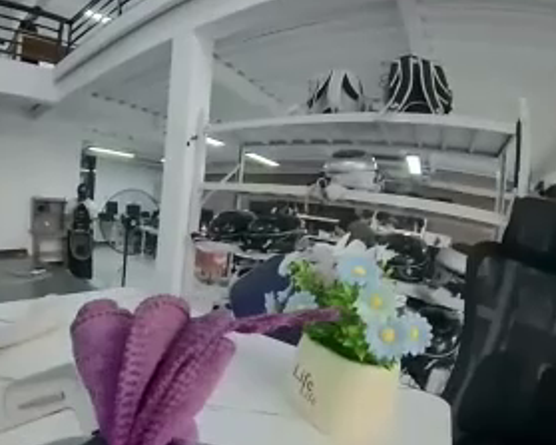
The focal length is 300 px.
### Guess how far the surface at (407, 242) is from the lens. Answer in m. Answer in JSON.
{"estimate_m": 1.826}

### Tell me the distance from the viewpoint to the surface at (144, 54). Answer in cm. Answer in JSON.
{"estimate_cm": 253.5}

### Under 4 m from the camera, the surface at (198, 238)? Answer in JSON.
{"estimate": true}

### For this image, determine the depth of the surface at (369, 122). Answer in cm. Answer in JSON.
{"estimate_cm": 177.3}

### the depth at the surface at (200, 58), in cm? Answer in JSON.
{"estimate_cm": 227.5}

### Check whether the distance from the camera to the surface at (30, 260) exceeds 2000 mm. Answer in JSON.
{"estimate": true}

